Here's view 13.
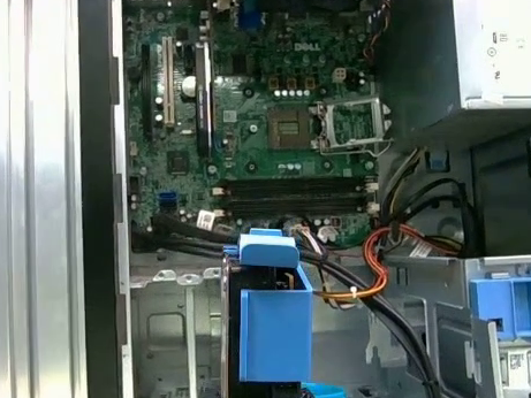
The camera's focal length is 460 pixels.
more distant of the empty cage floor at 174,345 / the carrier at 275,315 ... The empty cage floor.
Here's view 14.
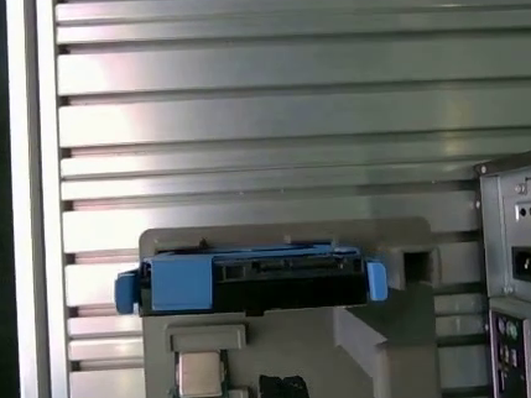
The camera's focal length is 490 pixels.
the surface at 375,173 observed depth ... 377 millimetres.
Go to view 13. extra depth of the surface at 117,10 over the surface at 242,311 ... 172 millimetres.
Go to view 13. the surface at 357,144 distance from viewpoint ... 450 millimetres.
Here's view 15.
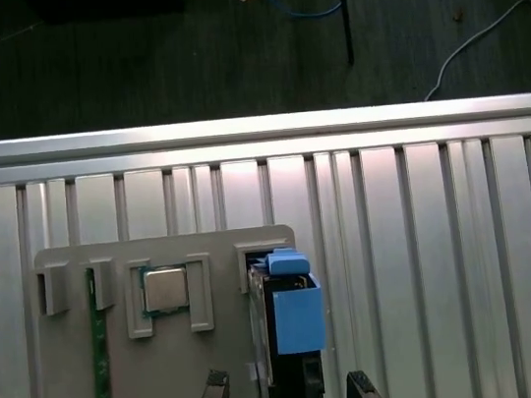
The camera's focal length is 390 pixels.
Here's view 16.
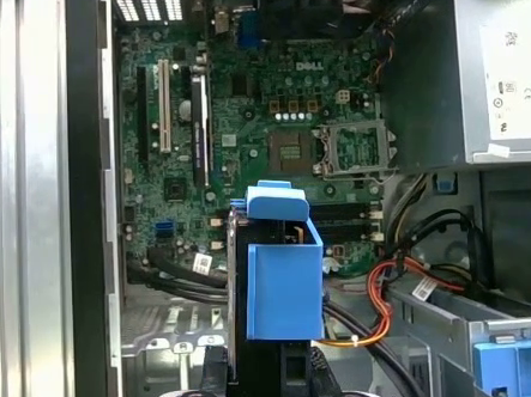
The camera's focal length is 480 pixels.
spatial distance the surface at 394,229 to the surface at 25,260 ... 352 millimetres.
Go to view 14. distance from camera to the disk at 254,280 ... 213 millimetres.
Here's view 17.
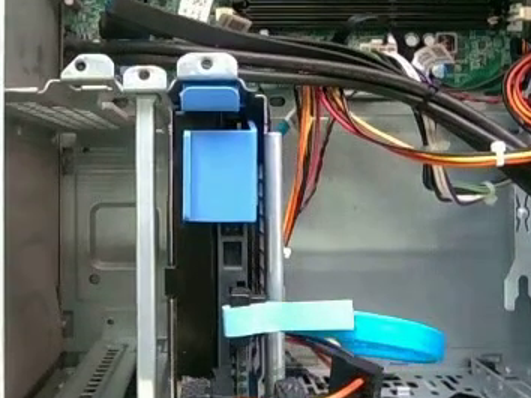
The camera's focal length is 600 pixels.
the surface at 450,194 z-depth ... 284 millimetres.
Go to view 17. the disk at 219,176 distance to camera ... 169 millimetres.
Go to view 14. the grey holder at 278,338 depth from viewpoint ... 359 millimetres.
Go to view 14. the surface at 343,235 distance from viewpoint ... 368 millimetres.
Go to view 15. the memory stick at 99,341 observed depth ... 276 millimetres.
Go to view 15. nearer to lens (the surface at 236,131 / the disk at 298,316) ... The disk at 298,316.
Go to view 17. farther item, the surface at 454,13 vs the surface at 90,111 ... The surface at 454,13.
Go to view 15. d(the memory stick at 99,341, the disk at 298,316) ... 187 millimetres.
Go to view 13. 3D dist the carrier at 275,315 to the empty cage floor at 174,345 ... 345 millimetres.
